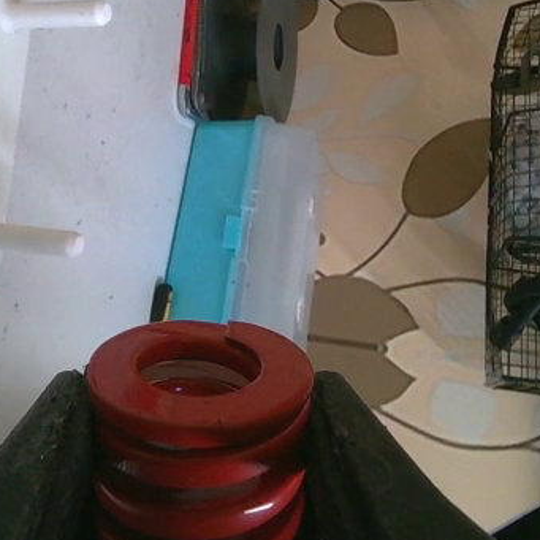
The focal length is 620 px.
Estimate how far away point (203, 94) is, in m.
0.651
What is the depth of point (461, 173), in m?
0.722
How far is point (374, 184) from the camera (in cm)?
75.1
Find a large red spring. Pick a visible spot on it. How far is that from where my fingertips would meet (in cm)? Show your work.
Where the fingertips would meet: at (206, 408), depth ≈ 9.5 cm
Large red spring: at (203, 404), depth ≈ 7.9 cm
Forward = object depth - fingertip depth = 7.9 - 9.5 = -1.6 cm
Right of the fingertips ≈ 0.0 cm
Down from the fingertips ≈ -0.6 cm
Straight-line distance = √(forward² + right² + down²) = √((-1.6)² + 0.0² + (-0.6)²) = 1.7 cm
